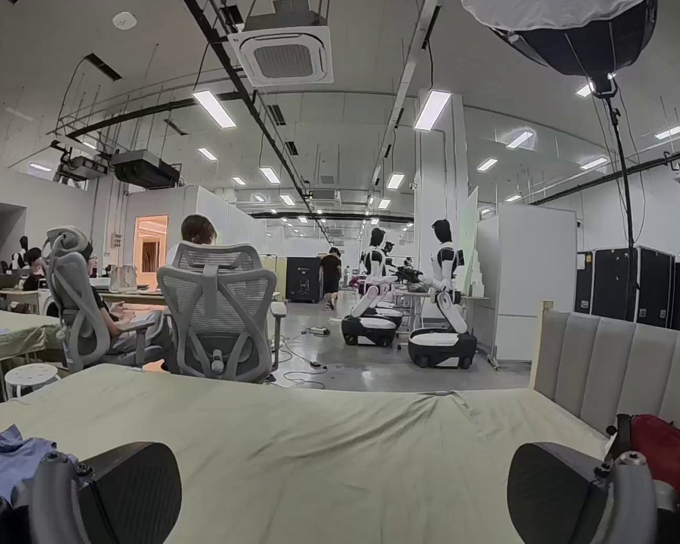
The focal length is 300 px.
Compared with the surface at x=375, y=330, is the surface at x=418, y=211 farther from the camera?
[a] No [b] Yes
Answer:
b
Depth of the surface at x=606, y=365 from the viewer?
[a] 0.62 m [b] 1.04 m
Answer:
a
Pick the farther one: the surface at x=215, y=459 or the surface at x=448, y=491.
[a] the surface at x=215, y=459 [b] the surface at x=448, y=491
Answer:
a
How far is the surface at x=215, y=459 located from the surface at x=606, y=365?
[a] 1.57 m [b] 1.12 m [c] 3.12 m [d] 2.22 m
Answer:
b
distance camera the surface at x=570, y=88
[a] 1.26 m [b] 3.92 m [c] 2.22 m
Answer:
b
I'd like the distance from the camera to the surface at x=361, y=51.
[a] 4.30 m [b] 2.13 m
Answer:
a
